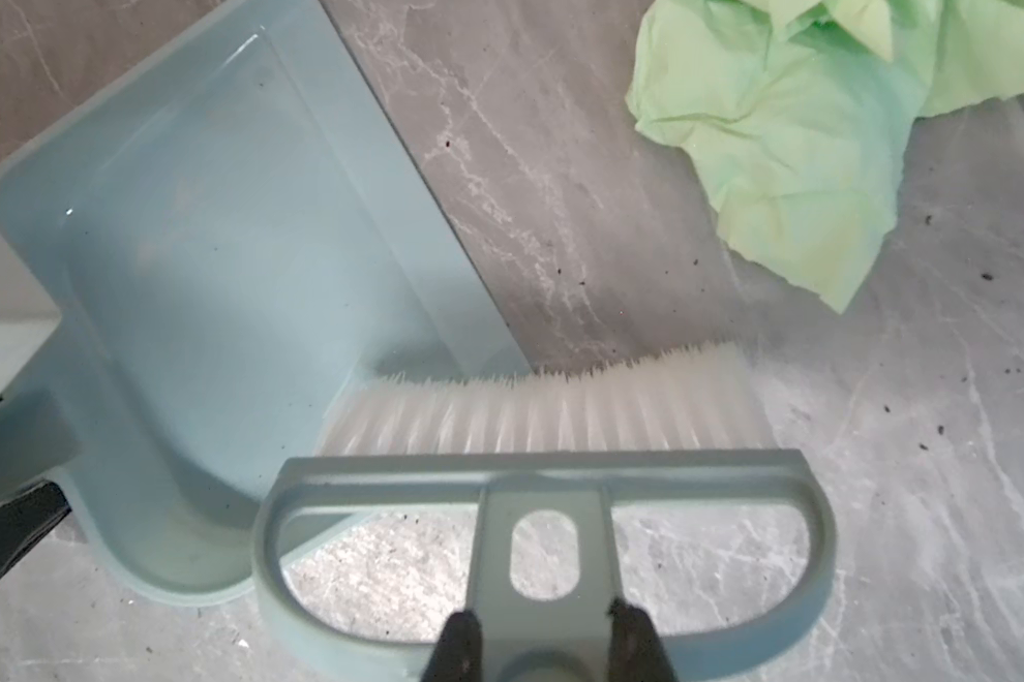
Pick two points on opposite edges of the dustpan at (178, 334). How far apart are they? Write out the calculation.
True span: about 12.7 cm
Edge pixels: (3, 464), (412, 163)
Span in the image = sqrt((412 - 3)^2 + (464 - 163)^2) = 508 px
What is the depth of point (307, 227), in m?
0.195
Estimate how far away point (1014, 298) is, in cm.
17.1
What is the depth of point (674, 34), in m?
0.159
